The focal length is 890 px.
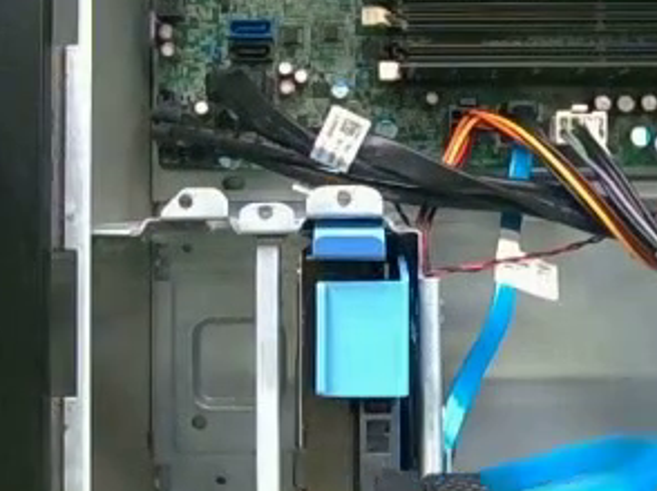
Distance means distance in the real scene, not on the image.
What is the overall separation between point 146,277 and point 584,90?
0.183 meters

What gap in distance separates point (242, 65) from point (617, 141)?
0.147m

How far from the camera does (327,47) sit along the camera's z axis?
1.113 ft

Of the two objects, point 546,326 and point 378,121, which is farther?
point 546,326

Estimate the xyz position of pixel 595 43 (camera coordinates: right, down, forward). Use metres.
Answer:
(0.101, -0.076, 0.327)

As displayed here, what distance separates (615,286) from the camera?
0.358m

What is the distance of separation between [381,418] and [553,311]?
17.1 cm

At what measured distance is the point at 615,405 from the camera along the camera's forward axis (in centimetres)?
36.0

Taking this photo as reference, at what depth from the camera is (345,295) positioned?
7.99 inches

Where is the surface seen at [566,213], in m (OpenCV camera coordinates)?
(0.078, -0.011, 0.289)

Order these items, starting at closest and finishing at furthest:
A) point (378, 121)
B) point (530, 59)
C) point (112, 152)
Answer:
point (112, 152), point (530, 59), point (378, 121)

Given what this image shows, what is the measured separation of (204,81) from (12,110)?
0.159 m

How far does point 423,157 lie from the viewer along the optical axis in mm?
271

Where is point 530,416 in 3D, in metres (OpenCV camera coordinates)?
(0.082, 0.069, 0.362)

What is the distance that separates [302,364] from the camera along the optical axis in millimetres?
209

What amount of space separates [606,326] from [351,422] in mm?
184

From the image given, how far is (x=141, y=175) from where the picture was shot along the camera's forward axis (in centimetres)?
32.6

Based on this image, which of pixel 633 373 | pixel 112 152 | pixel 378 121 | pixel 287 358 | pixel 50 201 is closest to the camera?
pixel 50 201

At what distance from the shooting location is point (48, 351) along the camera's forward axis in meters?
0.193

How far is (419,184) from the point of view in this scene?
0.278m

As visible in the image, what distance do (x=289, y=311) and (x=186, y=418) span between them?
16.4cm

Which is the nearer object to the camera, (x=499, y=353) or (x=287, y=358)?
(x=287, y=358)

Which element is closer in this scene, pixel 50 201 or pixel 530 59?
pixel 50 201
